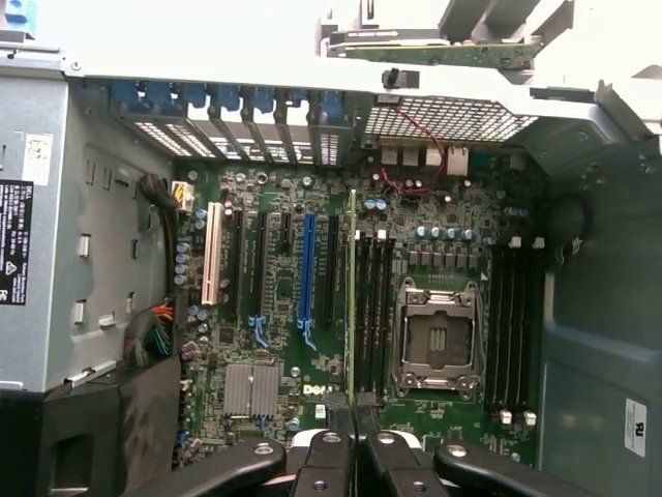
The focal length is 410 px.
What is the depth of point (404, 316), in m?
0.35
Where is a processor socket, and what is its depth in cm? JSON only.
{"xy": [438, 341], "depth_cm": 35.1}
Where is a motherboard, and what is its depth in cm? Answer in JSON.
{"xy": [366, 276], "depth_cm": 35.3}
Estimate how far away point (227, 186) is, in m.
0.34
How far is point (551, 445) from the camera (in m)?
0.33
